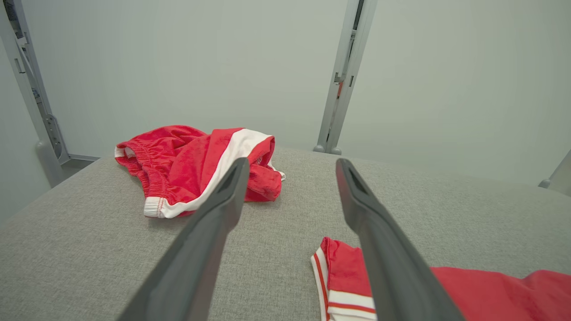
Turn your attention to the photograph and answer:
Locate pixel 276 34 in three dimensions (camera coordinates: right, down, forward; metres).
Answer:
(-0.027, -0.363, 0.663)

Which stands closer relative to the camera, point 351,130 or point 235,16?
point 235,16

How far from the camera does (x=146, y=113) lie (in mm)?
780

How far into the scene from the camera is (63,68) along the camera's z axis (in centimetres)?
70.7

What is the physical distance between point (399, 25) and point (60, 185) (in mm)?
865

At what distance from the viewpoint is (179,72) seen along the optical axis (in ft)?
2.351

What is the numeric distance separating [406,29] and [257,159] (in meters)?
0.658

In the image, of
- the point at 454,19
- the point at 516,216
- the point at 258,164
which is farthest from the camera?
the point at 454,19

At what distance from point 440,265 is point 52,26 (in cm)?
114.2

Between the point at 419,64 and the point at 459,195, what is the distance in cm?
48.2

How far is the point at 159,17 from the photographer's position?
25.33 inches

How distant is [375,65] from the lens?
697 mm

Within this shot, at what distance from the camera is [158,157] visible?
1.084 feet

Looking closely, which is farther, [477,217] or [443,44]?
[443,44]

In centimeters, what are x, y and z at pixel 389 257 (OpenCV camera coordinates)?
(2.9, 2.9, 6.1)

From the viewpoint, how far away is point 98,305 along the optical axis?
0.573 ft

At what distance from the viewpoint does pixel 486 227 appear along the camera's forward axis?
320mm

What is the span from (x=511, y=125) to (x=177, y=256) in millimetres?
1129

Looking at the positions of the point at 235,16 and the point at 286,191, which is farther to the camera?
the point at 235,16

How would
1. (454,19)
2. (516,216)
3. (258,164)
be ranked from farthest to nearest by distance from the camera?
(454,19) > (516,216) > (258,164)

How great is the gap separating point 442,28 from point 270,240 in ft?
2.594

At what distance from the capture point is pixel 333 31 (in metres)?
0.658

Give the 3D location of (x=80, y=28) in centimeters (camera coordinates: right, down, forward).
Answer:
(-64.8, -39.3, 65.3)
